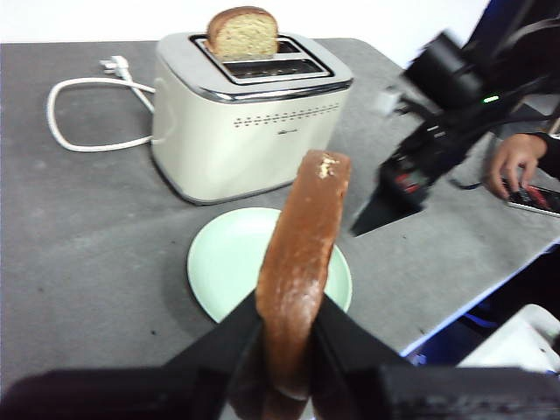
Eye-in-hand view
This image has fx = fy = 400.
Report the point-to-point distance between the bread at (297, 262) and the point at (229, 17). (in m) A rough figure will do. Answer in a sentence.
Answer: The bread at (297, 262) and the point at (229, 17) sit about 0.46 metres from each other.
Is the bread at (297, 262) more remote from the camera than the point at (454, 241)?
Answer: nope
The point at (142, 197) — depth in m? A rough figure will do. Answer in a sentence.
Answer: Measured from the camera, the point at (142, 197) is 0.53 metres away.
